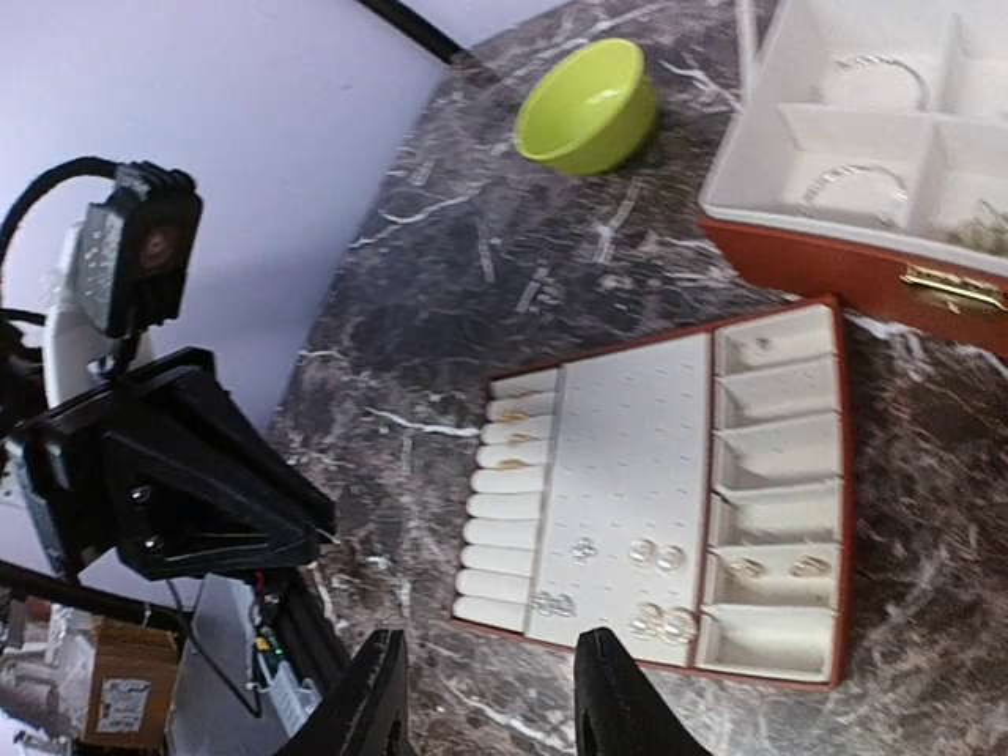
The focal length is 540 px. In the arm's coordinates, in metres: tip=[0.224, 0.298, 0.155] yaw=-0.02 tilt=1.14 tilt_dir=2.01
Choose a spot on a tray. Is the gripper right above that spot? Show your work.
Tray: pixel (663, 496)
Spot straight below the gripper: (738, 635)
Offset right in the image ≈ -0.024 m
Offset up in the image ≈ 0.064 m
Image right, in the arm's axes = (cos(yaw), sin(yaw)) = (cos(-0.02), sin(-0.02)) = (1.000, -0.020)
Image up, in the arm's axes = (-sin(yaw), cos(yaw)) = (0.020, 1.000)
Move = offset right × image right + offset up × image up = -0.024 × (1.000, -0.020) + 0.064 × (0.020, 1.000) = (-0.023, 0.064) m
Goal = tip + move = (0.224, 0.298) + (-0.023, 0.064) = (0.201, 0.362) m
Distance to move = √((-0.023)² + 0.064²) = 0.068 m
Lined up (within 0.02 m)? 0.068 ≥ 0.02, so no
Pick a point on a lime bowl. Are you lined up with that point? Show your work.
Lime bowl: pixel (600, 77)
Spot straight below the gripper: (738, 635)
Offset right in the image ≈ -0.009 m
Offset up in the image ≈ 0.377 m
Image right, in the arm's axes = (cos(yaw), sin(yaw)) = (cos(-0.02), sin(-0.02)) = (1.000, -0.020)
Image up, in the arm's axes = (-sin(yaw), cos(yaw)) = (0.020, 1.000)
Move = offset right × image right + offset up × image up = -0.009 × (1.000, -0.020) + 0.377 × (0.020, 1.000) = (-0.001, 0.377) m
Goal = tip + move = (0.224, 0.298) + (-0.001, 0.377) = (0.223, 0.675) m
Distance to move = √((-0.001)² + 0.377²) = 0.377 m
Lined up (within 0.02 m)? 0.377 ≥ 0.02, so no
